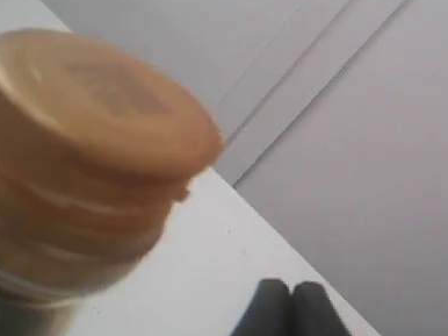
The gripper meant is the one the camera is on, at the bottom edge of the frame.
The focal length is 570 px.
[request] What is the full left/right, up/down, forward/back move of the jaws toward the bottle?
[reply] left by 0.044 metres, up by 0.028 metres, back by 0.010 metres
